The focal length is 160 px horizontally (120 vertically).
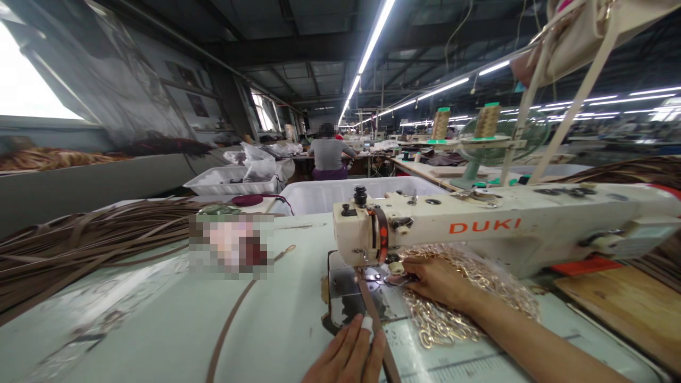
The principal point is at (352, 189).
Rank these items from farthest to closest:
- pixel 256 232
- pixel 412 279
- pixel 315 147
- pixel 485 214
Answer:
pixel 315 147 > pixel 256 232 > pixel 412 279 > pixel 485 214

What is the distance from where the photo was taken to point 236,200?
824 millimetres

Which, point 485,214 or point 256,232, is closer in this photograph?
point 485,214

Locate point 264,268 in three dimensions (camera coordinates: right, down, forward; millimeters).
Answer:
(-190, 225, 355)

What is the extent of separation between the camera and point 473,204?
0.772 feet

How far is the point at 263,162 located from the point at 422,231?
5.578ft

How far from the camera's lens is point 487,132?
0.49 m

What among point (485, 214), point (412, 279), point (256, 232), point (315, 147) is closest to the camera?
point (485, 214)

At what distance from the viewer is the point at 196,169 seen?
2867 millimetres

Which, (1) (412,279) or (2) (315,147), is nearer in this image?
(1) (412,279)

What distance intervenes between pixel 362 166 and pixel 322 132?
941 mm

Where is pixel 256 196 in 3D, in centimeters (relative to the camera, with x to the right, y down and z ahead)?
(-51.0, 4.7, 87.3)

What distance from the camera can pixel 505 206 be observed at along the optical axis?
229 mm

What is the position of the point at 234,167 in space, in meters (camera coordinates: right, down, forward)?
(-1.224, -0.313, 1.713)

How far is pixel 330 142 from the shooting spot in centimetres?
166.7

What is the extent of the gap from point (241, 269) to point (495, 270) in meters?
0.49

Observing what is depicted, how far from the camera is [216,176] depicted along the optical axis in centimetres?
159.0

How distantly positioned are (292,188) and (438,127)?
3.066 feet

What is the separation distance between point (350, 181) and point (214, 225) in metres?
0.97

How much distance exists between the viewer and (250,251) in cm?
33.4

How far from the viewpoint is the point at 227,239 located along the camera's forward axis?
307 mm

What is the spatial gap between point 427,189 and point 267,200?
3.189 ft
